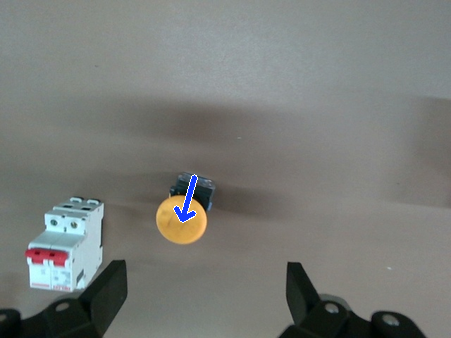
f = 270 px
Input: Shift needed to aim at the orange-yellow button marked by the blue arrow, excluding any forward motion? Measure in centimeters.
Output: left 2.3; up 1.8
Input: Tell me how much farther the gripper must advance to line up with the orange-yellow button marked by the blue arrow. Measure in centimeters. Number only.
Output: 4.5
